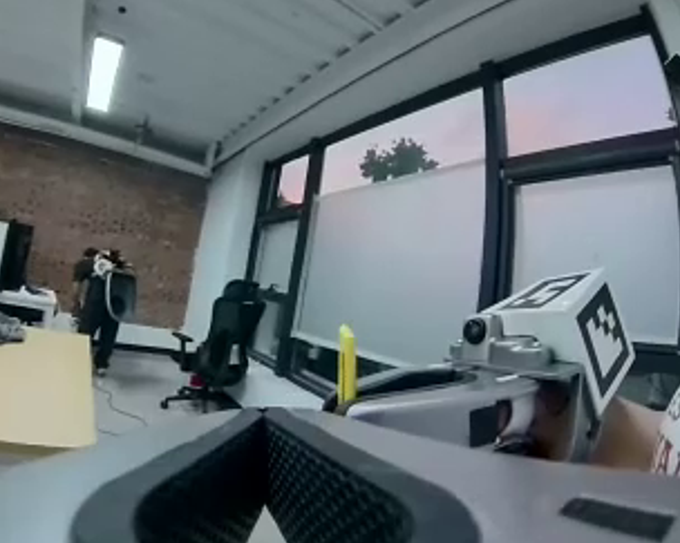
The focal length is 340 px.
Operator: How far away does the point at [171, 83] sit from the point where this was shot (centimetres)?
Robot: In camera coordinates, the point at [171, 83] has a depth of 275.2 cm.
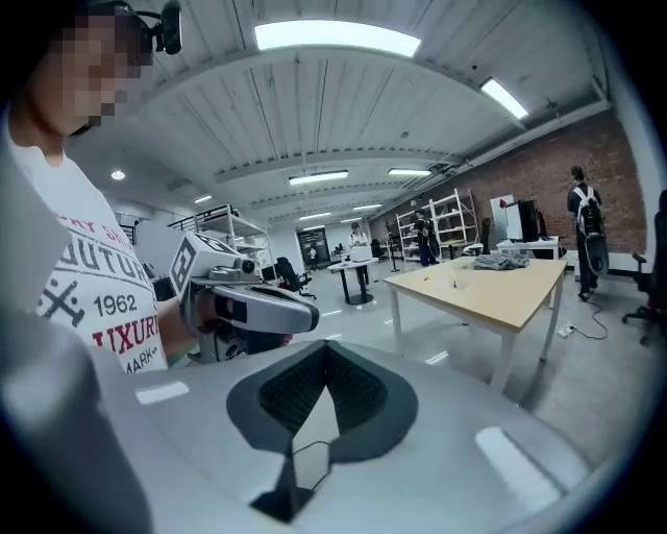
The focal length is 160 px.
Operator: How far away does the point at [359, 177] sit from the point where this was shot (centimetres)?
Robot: In camera coordinates, the point at [359, 177] has a depth of 421.0 cm.
